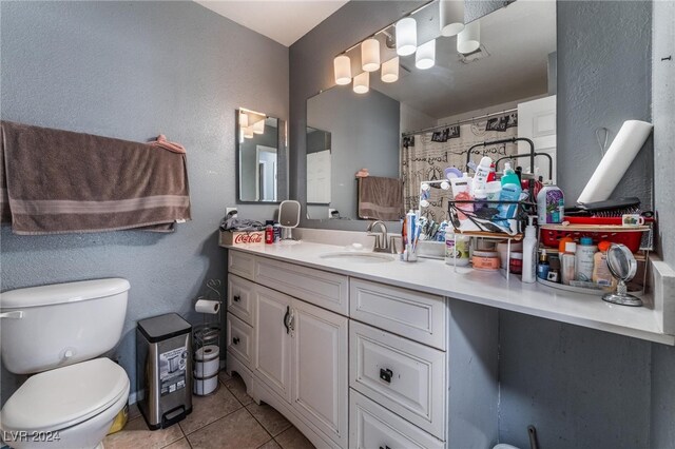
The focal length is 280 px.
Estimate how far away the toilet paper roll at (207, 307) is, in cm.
168.2
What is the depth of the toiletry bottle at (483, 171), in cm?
93.7
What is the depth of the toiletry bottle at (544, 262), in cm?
88.5
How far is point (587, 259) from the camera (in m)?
0.803
